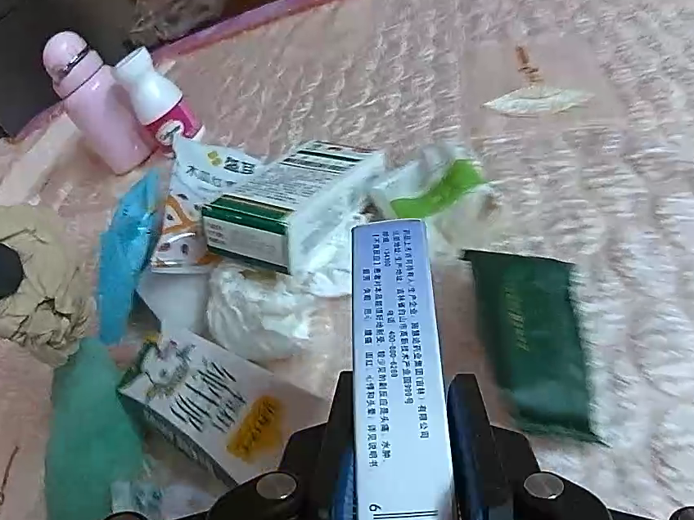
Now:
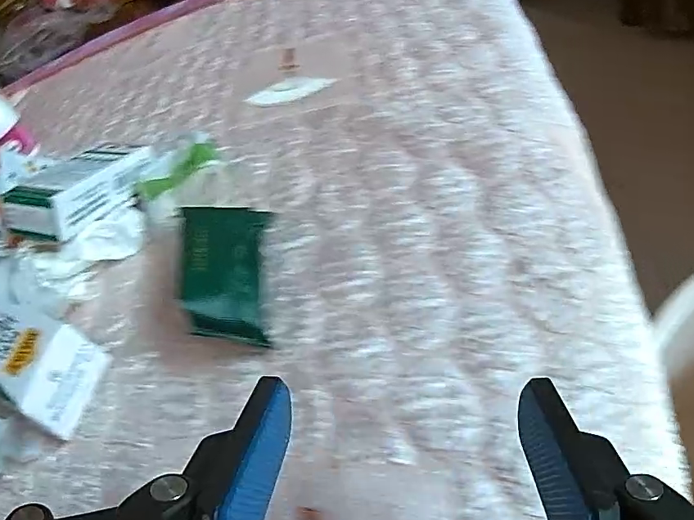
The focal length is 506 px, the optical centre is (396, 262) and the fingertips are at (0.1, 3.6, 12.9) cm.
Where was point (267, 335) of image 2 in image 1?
[592, 427]
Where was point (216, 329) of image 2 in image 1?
[540, 422]
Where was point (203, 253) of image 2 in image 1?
[518, 323]
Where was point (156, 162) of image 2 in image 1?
[394, 173]
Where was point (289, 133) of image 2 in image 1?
[554, 156]
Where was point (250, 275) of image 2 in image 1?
[578, 355]
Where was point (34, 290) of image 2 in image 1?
[246, 331]
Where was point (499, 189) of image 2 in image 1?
out of view
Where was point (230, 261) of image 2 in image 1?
[556, 337]
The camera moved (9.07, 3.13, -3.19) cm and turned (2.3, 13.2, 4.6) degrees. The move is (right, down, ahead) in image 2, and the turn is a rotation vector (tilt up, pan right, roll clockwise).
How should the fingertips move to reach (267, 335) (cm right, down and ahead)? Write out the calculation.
Match in image 1: (592, 427)
Lens distortion: too large to triangulate
Depth ~ 20.5 cm
Right of the camera ~ -5.4 cm
Down from the camera ~ 3.1 cm
From the fingertips = (right, down, depth) - fingertips = (-5.4, 3.1, 20.5) - (0.1, 3.6, 12.9) = (-5.5, -0.5, 7.6) cm
Would the fingertips close on that exact spot? no
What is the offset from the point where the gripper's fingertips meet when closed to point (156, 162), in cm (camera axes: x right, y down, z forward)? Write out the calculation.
Match in image 1: (394, 173)
Lens distortion: too large to triangulate
Depth ~ 30.2 cm
Right of the camera ~ -15.8 cm
Down from the camera ~ -6.6 cm
From the fingertips = (right, down, depth) - fingertips = (-15.8, -6.6, 30.2) - (0.1, 3.6, 12.9) = (-15.9, -10.2, 17.3) cm
Would the fingertips close on that exact spot? no
